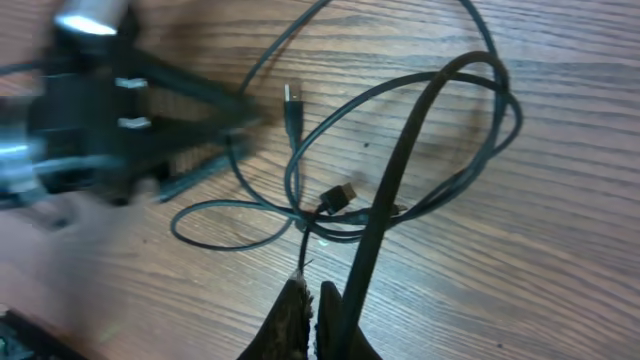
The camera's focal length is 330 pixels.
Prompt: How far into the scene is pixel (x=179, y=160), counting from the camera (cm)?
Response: About 23.7 cm

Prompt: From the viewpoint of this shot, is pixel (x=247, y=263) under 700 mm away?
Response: Yes

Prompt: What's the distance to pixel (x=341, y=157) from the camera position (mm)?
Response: About 259 mm

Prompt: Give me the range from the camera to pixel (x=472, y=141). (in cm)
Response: About 22.3 cm

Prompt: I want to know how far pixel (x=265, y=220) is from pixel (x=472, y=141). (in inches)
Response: About 7.2 in

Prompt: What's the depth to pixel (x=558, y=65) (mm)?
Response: About 197 mm

